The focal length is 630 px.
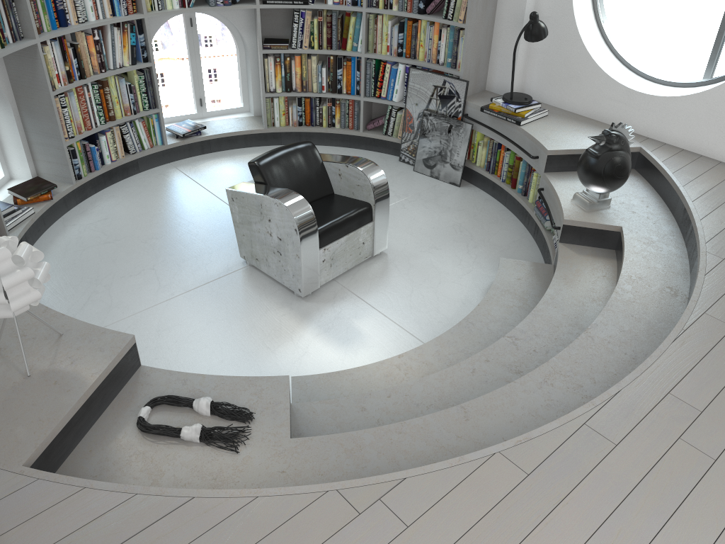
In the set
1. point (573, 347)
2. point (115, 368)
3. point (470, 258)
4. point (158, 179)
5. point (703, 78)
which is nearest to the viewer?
point (115, 368)

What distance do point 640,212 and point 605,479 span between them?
7.74ft

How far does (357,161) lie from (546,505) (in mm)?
2701

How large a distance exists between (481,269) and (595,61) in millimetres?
1843

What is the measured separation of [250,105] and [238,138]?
50 cm

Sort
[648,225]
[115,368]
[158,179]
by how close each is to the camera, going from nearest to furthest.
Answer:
[115,368]
[648,225]
[158,179]

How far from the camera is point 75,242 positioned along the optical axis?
4.52 metres

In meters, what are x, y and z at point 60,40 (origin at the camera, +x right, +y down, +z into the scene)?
(-2.16, -1.52, 4.50)

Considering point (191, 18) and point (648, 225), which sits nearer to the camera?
point (648, 225)

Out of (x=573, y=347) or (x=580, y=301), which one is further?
(x=580, y=301)

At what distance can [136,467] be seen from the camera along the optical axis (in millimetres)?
2315

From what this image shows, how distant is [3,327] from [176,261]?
1.88 m

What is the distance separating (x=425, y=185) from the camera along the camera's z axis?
5.39 m

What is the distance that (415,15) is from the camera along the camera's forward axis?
5140mm

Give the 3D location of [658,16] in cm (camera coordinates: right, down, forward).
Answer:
(1027, -819, 2175)

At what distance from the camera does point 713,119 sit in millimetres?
4231

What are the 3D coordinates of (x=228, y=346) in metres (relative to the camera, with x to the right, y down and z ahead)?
(-0.78, 0.54, 3.64)

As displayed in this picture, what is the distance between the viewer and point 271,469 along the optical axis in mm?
2320

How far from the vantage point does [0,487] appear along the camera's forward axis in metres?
2.03

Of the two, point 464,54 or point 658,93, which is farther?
point 464,54

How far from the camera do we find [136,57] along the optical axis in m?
5.17

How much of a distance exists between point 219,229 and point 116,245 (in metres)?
0.73

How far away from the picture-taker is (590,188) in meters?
3.94
